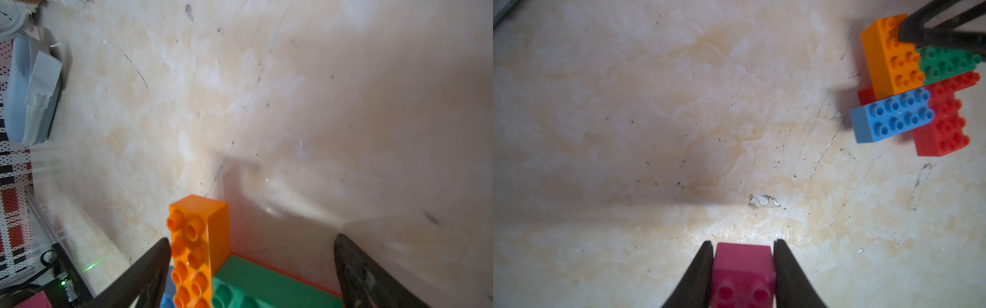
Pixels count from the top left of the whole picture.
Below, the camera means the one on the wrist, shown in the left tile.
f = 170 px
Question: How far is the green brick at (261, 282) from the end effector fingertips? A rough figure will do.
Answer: Close to 0.02 m.

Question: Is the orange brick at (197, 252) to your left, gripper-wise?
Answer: Yes

